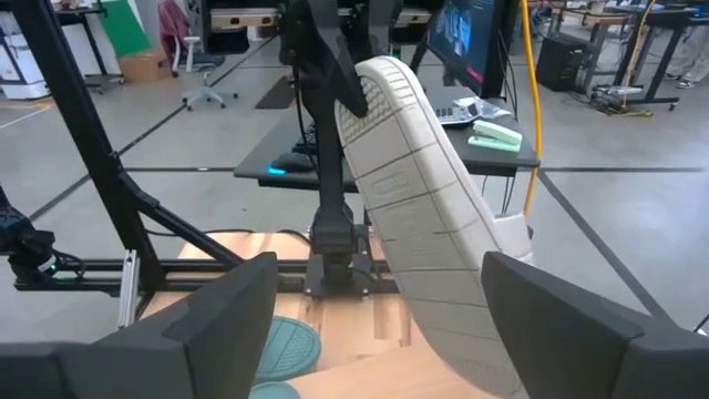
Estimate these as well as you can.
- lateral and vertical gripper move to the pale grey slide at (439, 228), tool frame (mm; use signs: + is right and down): [42, 36]
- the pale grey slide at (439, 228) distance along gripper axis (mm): 103
